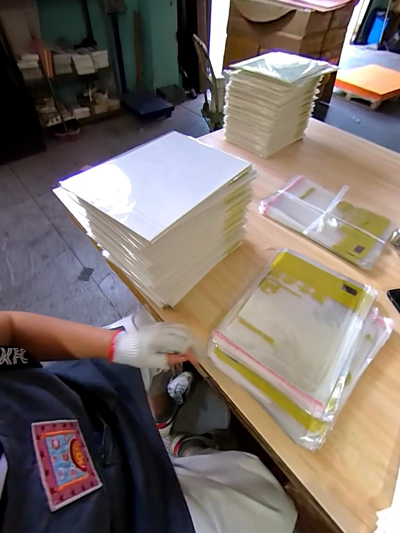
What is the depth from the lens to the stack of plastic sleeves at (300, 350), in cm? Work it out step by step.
Edge pixels: (371, 287), (282, 429)
Real size across the line of sight ≈ 35.9 cm
Size in the image = √((371 - 282)² + (429 - 287)²) = 168 px
Focal length ≈ 260 px
Depth = focal length × real size / size in the image = 260 × 35.9 / 168 = 55.6 cm
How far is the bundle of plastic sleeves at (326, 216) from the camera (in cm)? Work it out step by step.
Edge pixels: (263, 199), (376, 261)
Real size across the line of sight ≈ 39.2 cm
Size in the image = √((376 - 263)² + (261 - 199)²) = 129 px
Depth = focal length × real size / size in the image = 260 × 39.2 / 129 = 79.0 cm
